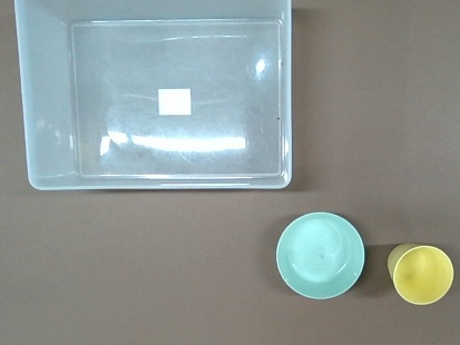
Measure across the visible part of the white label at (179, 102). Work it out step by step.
Real size: about 4.5 cm
Opposite edges: (158, 102), (191, 102)
Size in the image = 191 - 158 = 33 px
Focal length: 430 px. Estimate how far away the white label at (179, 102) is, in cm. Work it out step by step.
Distance from the camera = focal length * real size / size in the image = 430 * 4.5 / 33 = 58.6 cm
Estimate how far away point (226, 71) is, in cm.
59.6
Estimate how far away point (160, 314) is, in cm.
64.0
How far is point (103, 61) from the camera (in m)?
0.59
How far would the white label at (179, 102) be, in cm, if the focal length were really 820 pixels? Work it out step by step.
Distance from the camera = focal length * real size / size in the image = 820 * 4.5 / 33 = 111.8 cm
